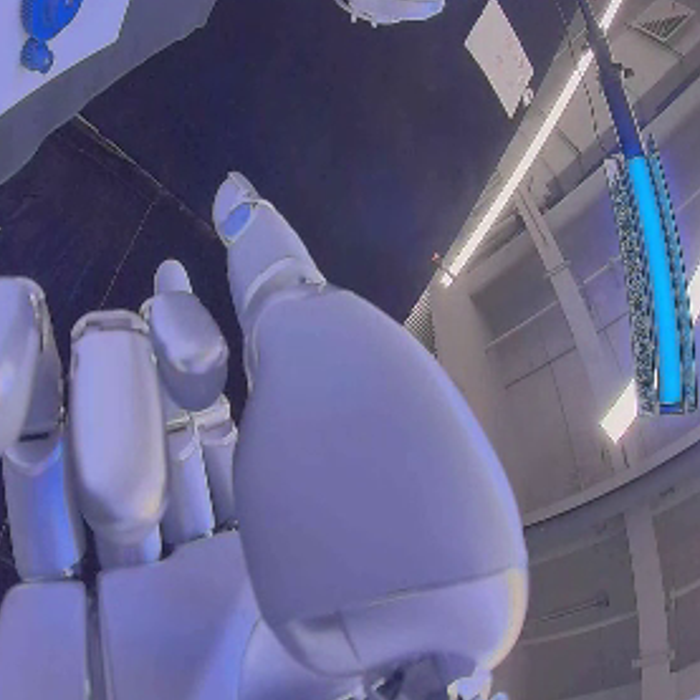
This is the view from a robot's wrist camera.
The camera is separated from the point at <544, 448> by 2.699 metres.
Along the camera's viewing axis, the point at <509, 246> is 3.057 metres out.
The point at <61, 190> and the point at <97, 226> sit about 0.122 metres from each other.
